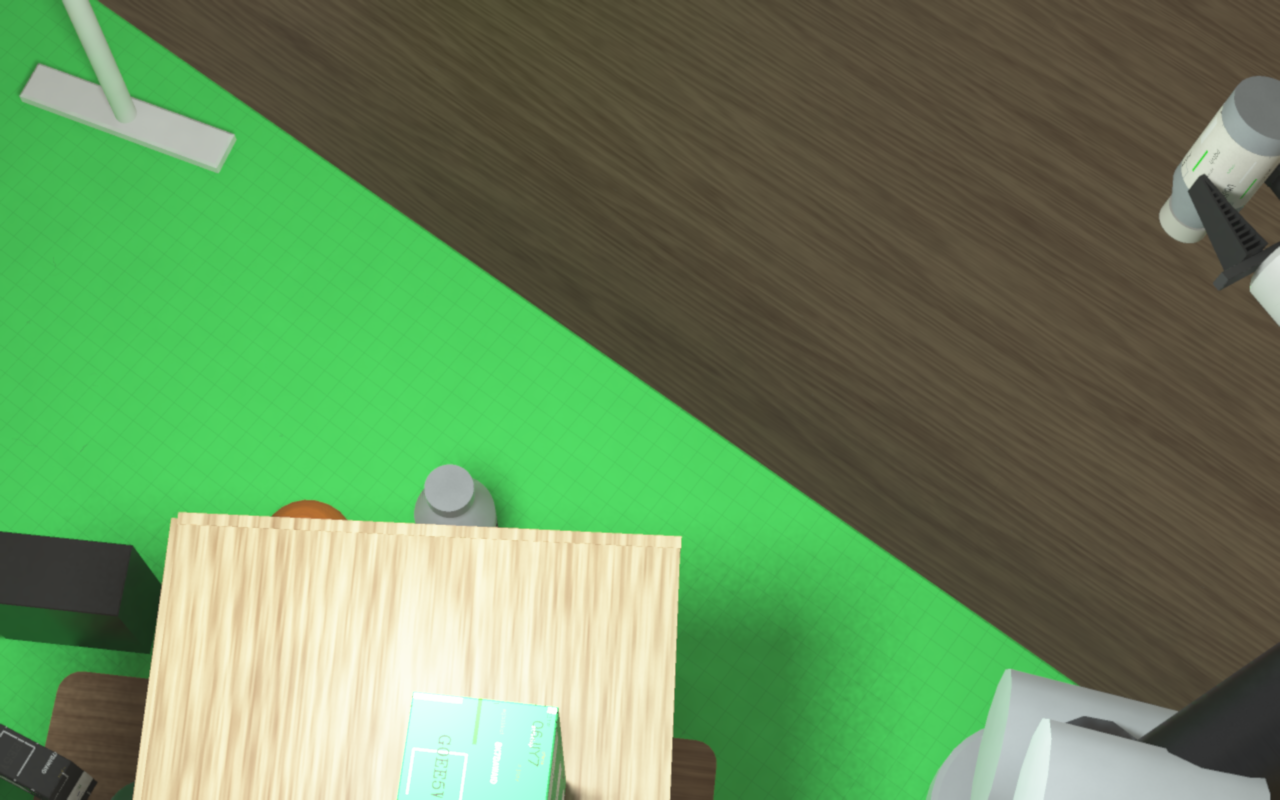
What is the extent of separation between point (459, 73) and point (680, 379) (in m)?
0.461

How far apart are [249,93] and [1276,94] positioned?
1488 mm

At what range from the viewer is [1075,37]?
7.870 feet

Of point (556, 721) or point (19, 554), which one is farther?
point (19, 554)

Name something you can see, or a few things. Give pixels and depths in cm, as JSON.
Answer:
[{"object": "box", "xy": [77, 593], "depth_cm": 126.5}]

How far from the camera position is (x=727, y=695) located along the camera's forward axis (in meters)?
1.346

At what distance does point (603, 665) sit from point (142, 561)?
0.386 meters

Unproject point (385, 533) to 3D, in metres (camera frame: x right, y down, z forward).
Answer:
(-0.137, 0.072, 1.091)

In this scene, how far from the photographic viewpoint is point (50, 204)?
57.88 inches

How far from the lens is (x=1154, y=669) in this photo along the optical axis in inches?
83.53

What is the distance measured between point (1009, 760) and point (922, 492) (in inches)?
43.04

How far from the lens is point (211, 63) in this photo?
2.369 m

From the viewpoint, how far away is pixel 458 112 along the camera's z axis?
235.0cm

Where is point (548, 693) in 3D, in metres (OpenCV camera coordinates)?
(-0.048, 0.153, 1.061)

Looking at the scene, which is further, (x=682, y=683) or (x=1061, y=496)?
(x=1061, y=496)

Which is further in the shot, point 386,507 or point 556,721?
point 386,507

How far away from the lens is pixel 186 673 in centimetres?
106.2

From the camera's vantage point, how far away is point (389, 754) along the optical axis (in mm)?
1048
